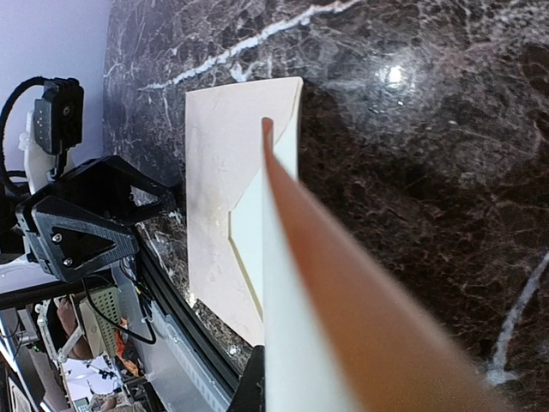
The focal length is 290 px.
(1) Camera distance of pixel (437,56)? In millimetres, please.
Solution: The depth is 70 mm.
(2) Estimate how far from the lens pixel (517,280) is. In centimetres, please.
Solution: It's about 6.2 cm away.
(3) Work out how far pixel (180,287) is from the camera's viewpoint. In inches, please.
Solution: Approximately 10.6 in.
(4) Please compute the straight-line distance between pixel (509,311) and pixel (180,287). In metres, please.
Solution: Straight line: 0.262 m.
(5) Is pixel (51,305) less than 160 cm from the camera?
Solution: Yes.
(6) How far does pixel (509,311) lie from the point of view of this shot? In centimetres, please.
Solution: Its depth is about 6.4 cm.
